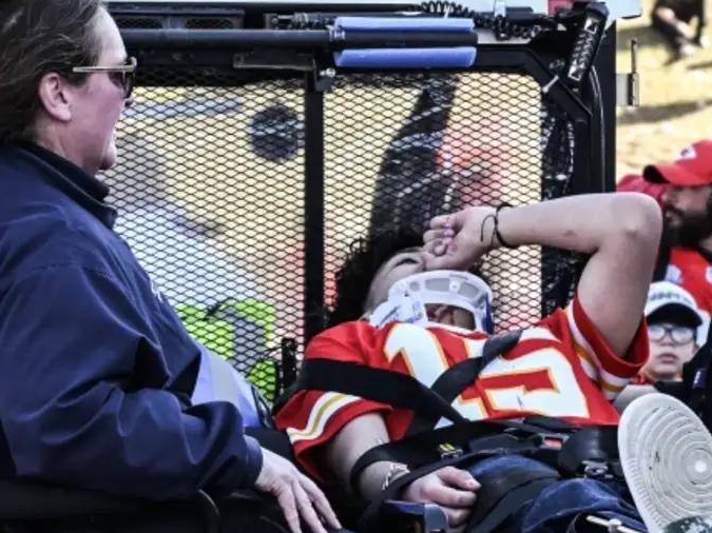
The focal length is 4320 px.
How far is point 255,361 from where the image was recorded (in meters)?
10.4

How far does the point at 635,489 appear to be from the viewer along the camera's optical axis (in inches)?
279

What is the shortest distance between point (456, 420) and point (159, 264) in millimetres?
1242

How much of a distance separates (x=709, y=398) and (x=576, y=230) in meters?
0.49

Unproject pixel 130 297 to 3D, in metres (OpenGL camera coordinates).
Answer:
(-0.38, -0.05, -7.30)

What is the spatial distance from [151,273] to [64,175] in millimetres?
2661

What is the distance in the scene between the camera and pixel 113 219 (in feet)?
25.3

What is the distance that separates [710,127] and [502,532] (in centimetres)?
3960

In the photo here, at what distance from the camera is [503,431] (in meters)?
8.97

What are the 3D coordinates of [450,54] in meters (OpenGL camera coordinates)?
(0.22, 0.50, -10.09)

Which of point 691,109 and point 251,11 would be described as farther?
point 691,109

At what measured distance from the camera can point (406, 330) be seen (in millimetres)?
9726

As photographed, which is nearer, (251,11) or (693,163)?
(251,11)

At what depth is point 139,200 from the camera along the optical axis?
10166 mm

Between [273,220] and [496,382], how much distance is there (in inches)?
38.8

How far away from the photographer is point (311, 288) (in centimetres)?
1049

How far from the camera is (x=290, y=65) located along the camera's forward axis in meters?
10.1

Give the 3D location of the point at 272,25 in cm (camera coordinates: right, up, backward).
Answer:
(-19, 56, -1007)

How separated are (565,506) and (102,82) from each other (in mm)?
1144

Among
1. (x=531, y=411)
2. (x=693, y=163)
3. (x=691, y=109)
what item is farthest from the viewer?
(x=691, y=109)

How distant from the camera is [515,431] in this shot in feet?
29.4

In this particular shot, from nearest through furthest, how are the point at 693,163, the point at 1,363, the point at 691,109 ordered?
the point at 1,363 → the point at 693,163 → the point at 691,109

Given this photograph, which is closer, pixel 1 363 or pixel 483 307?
pixel 1 363
